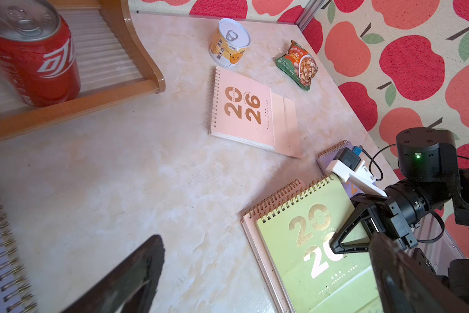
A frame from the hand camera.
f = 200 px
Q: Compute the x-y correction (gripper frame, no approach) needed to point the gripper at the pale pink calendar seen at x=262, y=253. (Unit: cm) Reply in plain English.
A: The in-plane displacement from the gripper axis to the pale pink calendar seen at x=262, y=253 amounts to 0.2 centimeters left and 20.1 centimeters down.
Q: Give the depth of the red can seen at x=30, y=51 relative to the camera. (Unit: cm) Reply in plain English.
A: The camera is 17.8 centimeters from the red can seen at x=30, y=51.
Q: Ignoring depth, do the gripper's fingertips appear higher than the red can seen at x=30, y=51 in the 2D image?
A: No.
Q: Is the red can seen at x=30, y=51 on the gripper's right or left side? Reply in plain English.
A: That's left.
